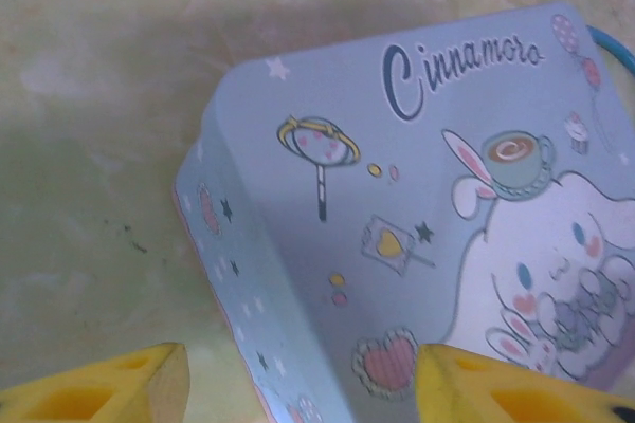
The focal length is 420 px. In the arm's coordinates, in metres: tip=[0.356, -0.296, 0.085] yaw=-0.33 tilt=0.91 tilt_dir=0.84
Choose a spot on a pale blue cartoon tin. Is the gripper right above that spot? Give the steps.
Pale blue cartoon tin: at (394, 192)
Spot straight below the gripper: (219, 336)
Error right in the picture ≈ 0.022 m
Error up in the picture ≈ 0.036 m
Picture right, in the arm's axes = (cos(yaw), sin(yaw)) = (cos(-0.33), sin(-0.33)) = (0.946, -0.324)
Picture up, in the arm's axes = (-sin(yaw), cos(yaw)) = (0.324, 0.946)
Move = error right × picture right + error up × picture up = 0.022 × (0.946, -0.324) + 0.036 × (0.324, 0.946) = (0.032, 0.027) m
Target = tip + move = (0.356, -0.296) + (0.032, 0.027) = (0.388, -0.269) m
Distance to move = √(0.032² + 0.027²) = 0.042 m
Lined up (within 0.02 m)? 0.042 ≥ 0.02, so no
